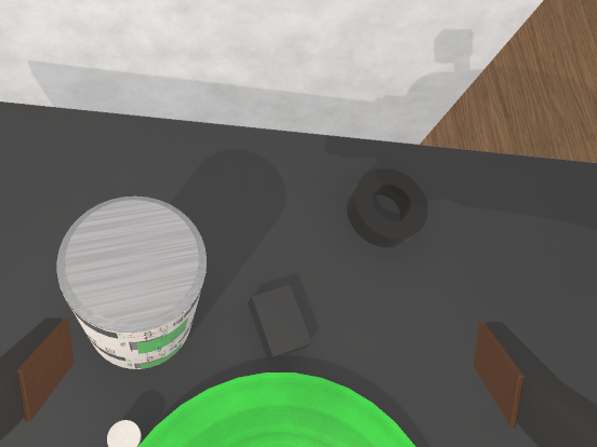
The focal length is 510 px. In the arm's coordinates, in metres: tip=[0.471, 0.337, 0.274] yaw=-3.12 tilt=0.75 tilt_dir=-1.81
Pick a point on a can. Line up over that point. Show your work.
Can: pixel (133, 279)
Where the gripper would land if lowered straight down: (195, 413)
Error right in the image ≈ -0.039 m
Error up in the image ≈ 0.050 m
Image right, in the arm's axes = (cos(yaw), sin(yaw)) = (cos(-3.12), sin(-3.12)) = (-1.000, -0.022)
Image up, in the arm's axes = (-sin(yaw), cos(yaw)) = (0.022, -1.000)
Move = error right × image right + error up × image up = -0.039 × (-1.000, -0.022) + 0.050 × (0.022, -1.000) = (0.040, -0.049) m
Goal = tip + move = (0.471, 0.337) + (0.040, -0.049) = (0.511, 0.288) m
Distance to move = √(0.040² + (-0.049)²) = 0.063 m
Lined up before moving (within 0.02 m)? 0.063 ≥ 0.02, so no
